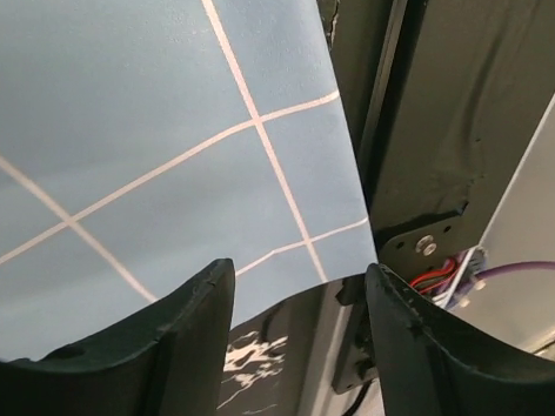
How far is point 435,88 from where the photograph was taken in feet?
0.717

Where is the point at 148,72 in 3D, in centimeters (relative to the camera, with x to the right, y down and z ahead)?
(-4.3, -4.5, 15.7)

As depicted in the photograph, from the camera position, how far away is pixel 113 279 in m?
0.209

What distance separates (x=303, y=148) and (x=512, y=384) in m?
0.163

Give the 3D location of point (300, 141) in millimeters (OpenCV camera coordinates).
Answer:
(10, -29, 201)

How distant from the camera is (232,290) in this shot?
0.149 meters

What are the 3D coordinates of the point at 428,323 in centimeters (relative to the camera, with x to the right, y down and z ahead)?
(3.1, 2.4, 9.2)

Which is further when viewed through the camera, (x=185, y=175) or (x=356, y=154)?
(x=356, y=154)

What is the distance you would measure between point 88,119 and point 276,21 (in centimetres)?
7.3

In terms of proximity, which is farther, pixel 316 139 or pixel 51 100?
pixel 316 139

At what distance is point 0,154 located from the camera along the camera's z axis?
15.4 centimetres

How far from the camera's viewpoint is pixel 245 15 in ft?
0.517

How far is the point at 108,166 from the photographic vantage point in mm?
173

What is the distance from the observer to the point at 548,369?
0.065m

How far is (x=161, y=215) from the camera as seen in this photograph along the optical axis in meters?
0.199

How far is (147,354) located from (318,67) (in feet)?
0.441

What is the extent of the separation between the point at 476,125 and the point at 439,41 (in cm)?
6.9

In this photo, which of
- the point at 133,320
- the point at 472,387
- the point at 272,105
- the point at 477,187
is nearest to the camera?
the point at 472,387

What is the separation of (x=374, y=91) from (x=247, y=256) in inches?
4.11

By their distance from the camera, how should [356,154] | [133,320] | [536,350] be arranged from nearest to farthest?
1. [133,320]
2. [356,154]
3. [536,350]

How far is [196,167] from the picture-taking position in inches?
7.51

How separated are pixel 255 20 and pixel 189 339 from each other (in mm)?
113

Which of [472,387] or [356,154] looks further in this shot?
[356,154]
